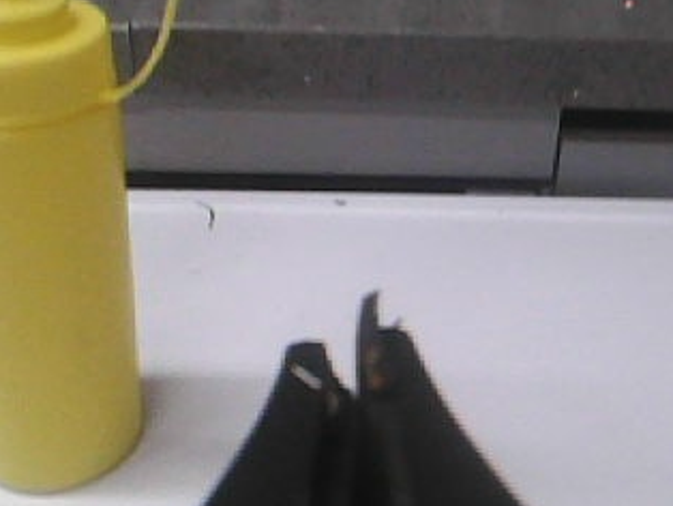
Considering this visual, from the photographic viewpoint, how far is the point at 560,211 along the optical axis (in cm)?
56.7

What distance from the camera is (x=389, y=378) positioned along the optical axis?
10.2 cm

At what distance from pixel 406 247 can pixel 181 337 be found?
128 millimetres

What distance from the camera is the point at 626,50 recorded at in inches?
20.66

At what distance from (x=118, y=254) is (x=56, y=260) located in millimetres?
25

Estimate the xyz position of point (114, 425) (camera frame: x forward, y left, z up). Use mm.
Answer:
(391, 80, -61)

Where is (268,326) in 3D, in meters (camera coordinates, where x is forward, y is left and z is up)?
(0.478, 0.030, -0.033)

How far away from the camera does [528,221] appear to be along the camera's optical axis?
55.9cm

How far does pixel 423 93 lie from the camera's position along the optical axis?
0.543m

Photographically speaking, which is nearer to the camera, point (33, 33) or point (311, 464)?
point (311, 464)

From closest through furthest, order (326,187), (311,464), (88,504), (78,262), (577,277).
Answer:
(311,464)
(78,262)
(88,504)
(577,277)
(326,187)

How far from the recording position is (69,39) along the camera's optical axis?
1.057 ft

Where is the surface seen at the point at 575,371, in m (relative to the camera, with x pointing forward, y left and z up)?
(0.456, -0.101, -0.049)

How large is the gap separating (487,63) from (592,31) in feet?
0.186

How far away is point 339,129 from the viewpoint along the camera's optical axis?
0.565 meters

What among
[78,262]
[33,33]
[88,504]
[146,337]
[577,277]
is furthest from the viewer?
[577,277]

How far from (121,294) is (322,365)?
0.271 metres

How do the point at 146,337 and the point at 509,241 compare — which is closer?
the point at 146,337

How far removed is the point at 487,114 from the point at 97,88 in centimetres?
27.9

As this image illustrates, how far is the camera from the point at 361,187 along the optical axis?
1.929ft

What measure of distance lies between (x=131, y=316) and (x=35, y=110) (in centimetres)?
9.9

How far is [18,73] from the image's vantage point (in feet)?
1.018

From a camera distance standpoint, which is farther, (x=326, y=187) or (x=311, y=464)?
(x=326, y=187)
